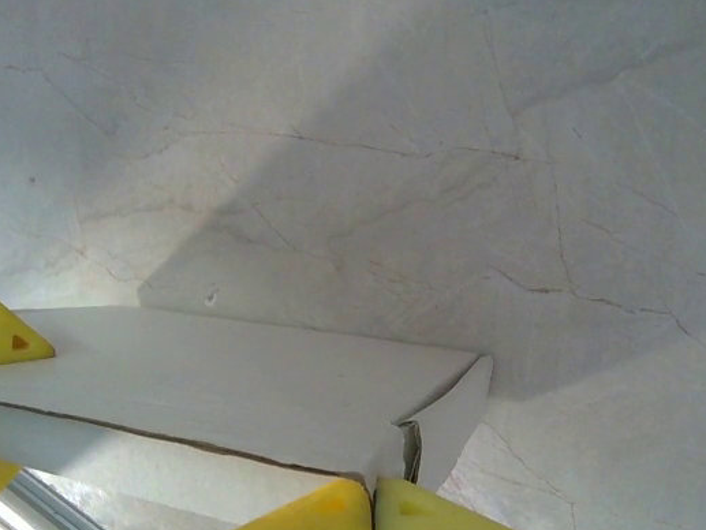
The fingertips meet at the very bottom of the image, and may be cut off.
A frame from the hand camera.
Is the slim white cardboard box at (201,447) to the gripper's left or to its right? left
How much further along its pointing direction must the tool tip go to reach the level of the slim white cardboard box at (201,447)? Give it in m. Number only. 0.010
